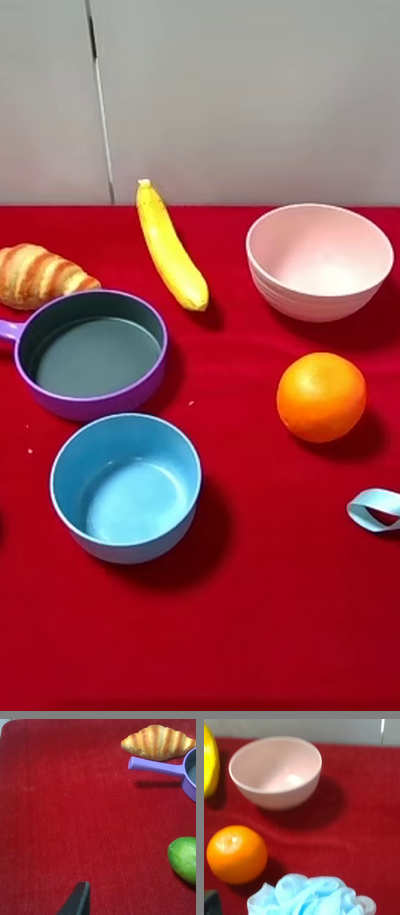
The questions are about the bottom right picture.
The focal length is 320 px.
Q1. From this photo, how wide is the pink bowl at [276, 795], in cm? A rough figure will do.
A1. Close to 14 cm.

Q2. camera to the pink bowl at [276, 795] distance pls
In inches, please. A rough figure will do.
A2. The depth is 19 in.

